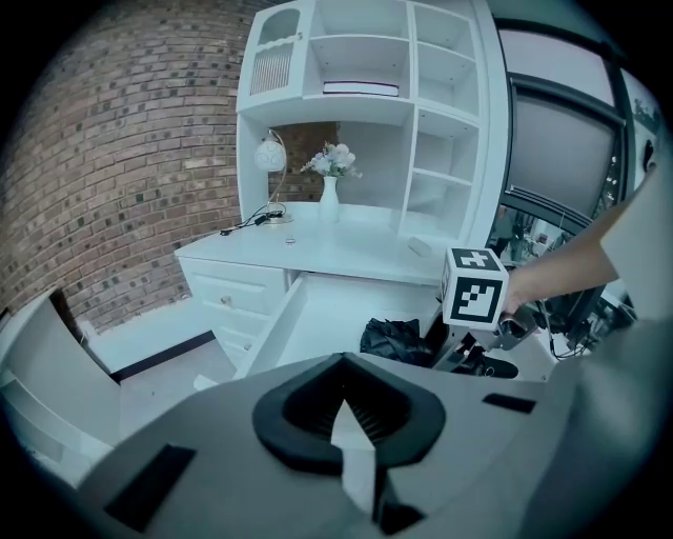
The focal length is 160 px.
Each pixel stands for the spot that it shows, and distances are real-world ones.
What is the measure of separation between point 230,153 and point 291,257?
83.5cm

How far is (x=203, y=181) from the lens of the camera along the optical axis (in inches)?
24.10

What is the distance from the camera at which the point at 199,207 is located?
0.650 m

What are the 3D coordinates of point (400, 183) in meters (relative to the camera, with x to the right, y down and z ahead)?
(0.252, -0.371, 0.592)

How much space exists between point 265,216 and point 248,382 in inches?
27.96

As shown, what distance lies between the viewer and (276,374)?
7.5 cm

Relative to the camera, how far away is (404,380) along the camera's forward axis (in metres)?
0.066

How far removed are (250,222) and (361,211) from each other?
0.537 m

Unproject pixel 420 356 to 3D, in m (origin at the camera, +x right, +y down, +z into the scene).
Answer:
(0.119, 0.125, 0.206)

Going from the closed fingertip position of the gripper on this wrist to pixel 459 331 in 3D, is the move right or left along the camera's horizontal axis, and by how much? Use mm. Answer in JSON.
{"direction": "right", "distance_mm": 145}

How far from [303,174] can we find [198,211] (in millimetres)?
711

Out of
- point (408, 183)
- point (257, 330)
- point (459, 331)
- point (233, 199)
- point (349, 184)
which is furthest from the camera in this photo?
point (349, 184)

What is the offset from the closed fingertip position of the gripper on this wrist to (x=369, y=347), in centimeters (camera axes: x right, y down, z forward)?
(3.7, 6.1, 11.4)

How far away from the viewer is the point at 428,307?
14.66 inches

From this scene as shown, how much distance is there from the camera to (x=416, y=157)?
2.138ft

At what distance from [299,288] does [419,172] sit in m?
0.562

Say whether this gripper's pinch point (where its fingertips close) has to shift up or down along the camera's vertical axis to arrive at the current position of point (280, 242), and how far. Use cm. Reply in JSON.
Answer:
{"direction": "up", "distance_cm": 13.9}

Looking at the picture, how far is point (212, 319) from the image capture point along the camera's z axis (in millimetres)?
477

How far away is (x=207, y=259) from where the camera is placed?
35.0 cm

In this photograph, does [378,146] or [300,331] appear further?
[378,146]

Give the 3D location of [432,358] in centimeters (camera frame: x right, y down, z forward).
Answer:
(14.0, 13.0, 20.2)

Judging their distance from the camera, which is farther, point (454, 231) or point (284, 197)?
point (284, 197)

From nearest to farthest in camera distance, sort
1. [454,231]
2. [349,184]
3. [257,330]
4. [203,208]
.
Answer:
[257,330], [454,231], [203,208], [349,184]

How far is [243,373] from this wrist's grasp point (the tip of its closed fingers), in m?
0.158

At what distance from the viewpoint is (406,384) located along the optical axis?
62 millimetres

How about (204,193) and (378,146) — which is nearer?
(204,193)

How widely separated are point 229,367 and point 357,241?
1.059 m
